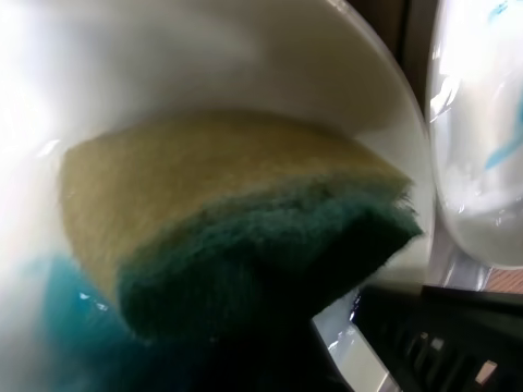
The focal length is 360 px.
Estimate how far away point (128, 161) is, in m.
0.074
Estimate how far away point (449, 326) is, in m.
0.102
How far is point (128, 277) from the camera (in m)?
0.072
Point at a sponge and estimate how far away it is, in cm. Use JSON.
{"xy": [236, 213], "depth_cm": 7.7}
